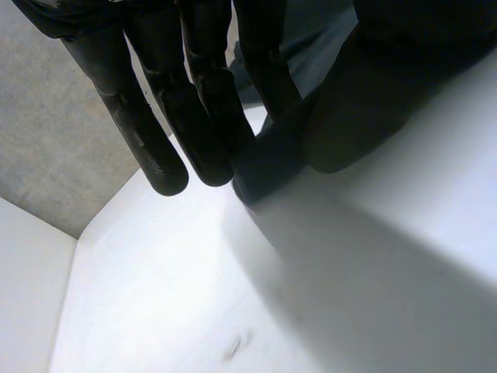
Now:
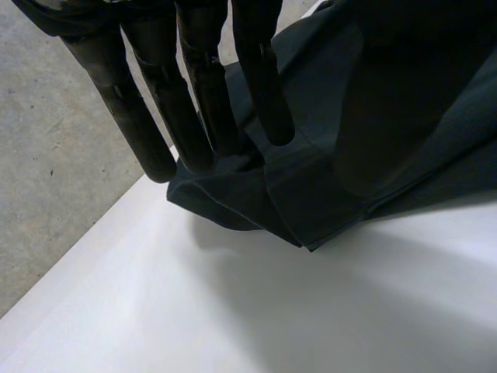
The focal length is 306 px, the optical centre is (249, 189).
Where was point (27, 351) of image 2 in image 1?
[147, 196]
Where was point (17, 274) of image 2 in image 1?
[128, 161]
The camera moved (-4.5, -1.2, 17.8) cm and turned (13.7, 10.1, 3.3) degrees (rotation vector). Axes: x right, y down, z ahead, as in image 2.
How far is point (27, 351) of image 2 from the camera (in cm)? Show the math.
In image 1: (147, 196)
Lens distortion: small
With the camera's turn undone = (147, 196) rotated by (-13.7, -10.1, -3.3) degrees = (80, 283)
Shift in y = 283 - 351 = -68 px
Pixels from centre = 283 - 189 = 94 px
Depth = (focal length × move down - pixels from centre × move ahead) / shift = (306 × (-1.2) - 94 × 17.8) / (-68) = (-367.2 - 1673.2) / (-68) = -2040.4 / (-68) = 30.0 cm
